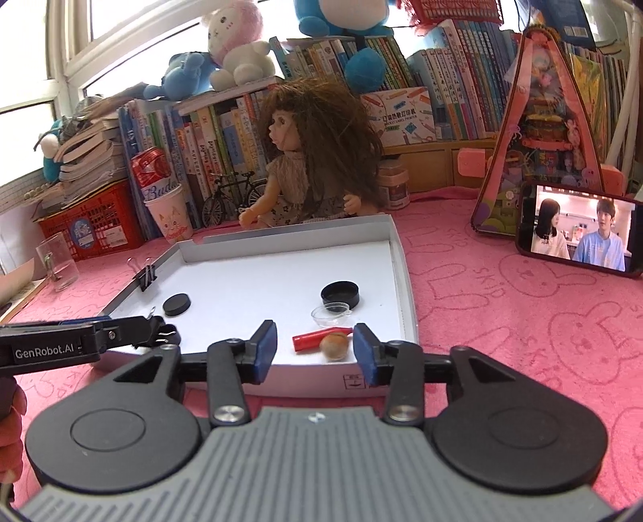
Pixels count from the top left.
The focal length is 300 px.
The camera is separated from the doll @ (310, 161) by 39 cm.
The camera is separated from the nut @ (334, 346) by 20 cm.
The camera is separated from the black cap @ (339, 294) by 26 cm.
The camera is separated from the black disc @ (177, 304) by 29 cm.
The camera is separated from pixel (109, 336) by 16 cm.
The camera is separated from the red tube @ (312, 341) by 21 cm.
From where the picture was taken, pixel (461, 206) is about 42 cm away.
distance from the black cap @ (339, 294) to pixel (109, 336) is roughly 19 cm
